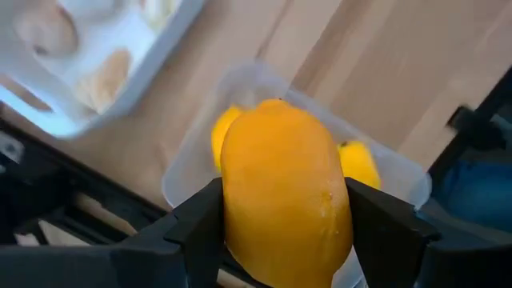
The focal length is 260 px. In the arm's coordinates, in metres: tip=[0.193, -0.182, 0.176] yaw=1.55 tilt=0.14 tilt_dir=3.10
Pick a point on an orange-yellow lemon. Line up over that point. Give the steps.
Orange-yellow lemon: at (285, 192)
Where the gripper would land: (282, 191)
Offset right in the image ≈ -0.001 m
Offset up in the image ≈ 0.009 m
Image right, in the arm's axes = (cos(yaw), sin(yaw)) = (cos(1.55), sin(1.55)) = (0.021, 1.000)
Image up, in the arm's axes = (-sin(yaw), cos(yaw)) = (-1.000, 0.021)
Move = offset right × image right + offset up × image up = -0.001 × (0.021, 1.000) + 0.009 × (-1.000, 0.021) = (-0.009, -0.001) m
Goal = tip + move = (0.193, -0.182) + (-0.009, -0.001) = (0.184, -0.183) m
Distance to move = √((-0.009)² + (-0.001)²) = 0.009 m
Lined up before moving (within 0.02 m)? 0.009 < 0.02, so yes
